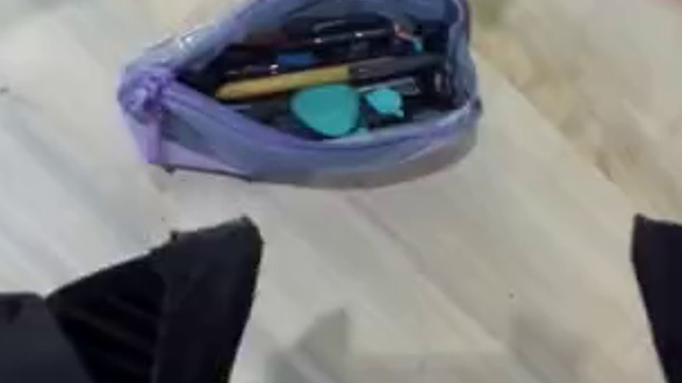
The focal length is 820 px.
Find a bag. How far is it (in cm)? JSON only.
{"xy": [198, 135], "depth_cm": 48.6}
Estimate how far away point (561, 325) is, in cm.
55.4
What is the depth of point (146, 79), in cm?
45.4
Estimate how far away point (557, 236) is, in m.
0.56
